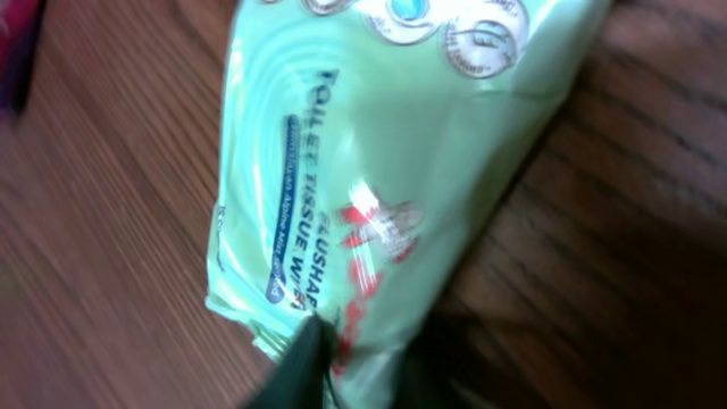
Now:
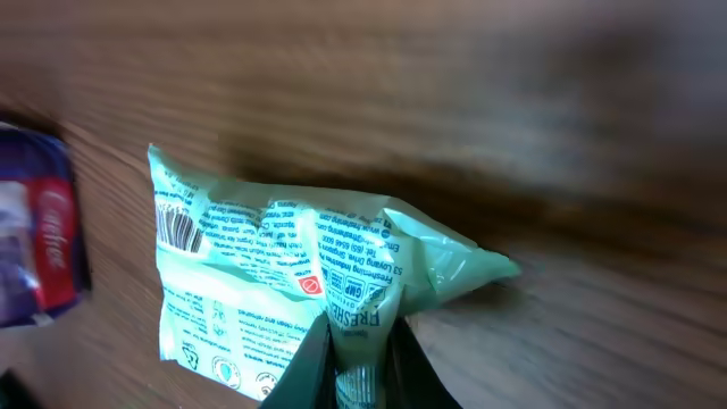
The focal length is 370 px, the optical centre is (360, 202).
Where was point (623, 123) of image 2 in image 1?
out of view
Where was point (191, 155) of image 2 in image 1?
out of view
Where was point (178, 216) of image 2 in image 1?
out of view
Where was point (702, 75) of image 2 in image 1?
out of view
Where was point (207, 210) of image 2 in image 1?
out of view
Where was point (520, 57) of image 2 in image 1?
out of view
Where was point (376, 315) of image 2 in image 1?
moved
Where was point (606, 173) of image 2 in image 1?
out of view
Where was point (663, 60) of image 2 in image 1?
out of view
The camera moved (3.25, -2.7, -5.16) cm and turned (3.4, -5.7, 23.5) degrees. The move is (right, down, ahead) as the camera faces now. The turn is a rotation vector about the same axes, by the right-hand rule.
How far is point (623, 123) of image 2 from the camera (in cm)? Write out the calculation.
Match in image 1: out of view, so can't triangulate
Estimated depth ~ 8.9 cm
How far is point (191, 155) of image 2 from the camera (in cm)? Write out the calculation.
Match in image 1: out of view, so can't triangulate
Estimated depth ~ 17.5 cm
